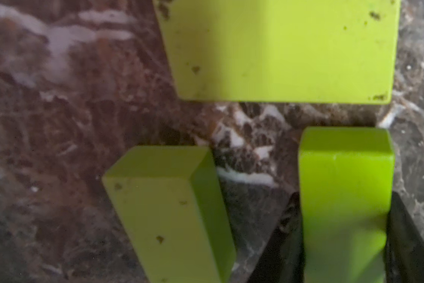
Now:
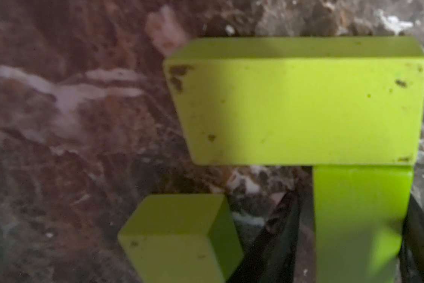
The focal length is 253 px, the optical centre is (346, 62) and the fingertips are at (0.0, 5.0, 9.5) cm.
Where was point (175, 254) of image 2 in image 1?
[158, 200]
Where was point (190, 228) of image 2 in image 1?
[173, 172]
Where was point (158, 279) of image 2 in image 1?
[140, 228]
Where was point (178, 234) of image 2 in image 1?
[161, 177]
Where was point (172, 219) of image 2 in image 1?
[156, 165]
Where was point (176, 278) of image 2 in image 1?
[158, 227]
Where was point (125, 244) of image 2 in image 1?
[109, 186]
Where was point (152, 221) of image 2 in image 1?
[137, 166]
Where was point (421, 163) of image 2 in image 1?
[400, 118]
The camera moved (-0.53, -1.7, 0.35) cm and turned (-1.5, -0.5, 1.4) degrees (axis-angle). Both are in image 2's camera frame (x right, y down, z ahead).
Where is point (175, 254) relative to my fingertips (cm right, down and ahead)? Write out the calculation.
Same point in image 1: (158, 200)
Lens distortion: small
Without the rotation = (158, 200) rotated by (1.5, 0.5, -1.4) degrees = (167, 195)
Shift in y = 195 - 254 = -59 px
Pixels from centre = 195 - 62 = 133 px
Depth = (focal length * move down - pixels from centre * move ahead) / shift = (253 * (-1.7) - 133 * 0.35) / (-59) = (-430.1 - 46.55) / (-59) = -476.65 / (-59) = 8.1 cm
Right of the camera: about -5.5 cm
Down from the camera: about 5.8 cm
From the fingertips = (right, down, depth) - fingertips = (-5.5, 5.8, 8.1) - (0.0, 5.0, 9.5) = (-5.5, 0.8, -1.4) cm
Between the fingers? no
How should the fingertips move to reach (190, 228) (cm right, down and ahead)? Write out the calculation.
Same point in image 1: (173, 172)
Lens distortion: small
Without the rotation = (173, 172) rotated by (1.5, 0.5, -1.4) degrees = (181, 168)
Shift in y = 168 - 228 = -60 px
Pixels from centre = 168 - 62 = 106 px
Depth = (focal length * move down - pixels from centre * move ahead) / shift = (253 * (-1.7) - 106 * 0.35) / (-60) = (-430.1 - 37.1) / (-60) = -467.2 / (-60) = 7.8 cm
Right of the camera: about -4.8 cm
Down from the camera: about 4.8 cm
From the fingertips = (right, down, depth) - fingertips = (-4.8, 4.8, 7.8) - (0.0, 5.0, 9.5) = (-4.8, -0.2, -1.7) cm
Between the fingers? maybe
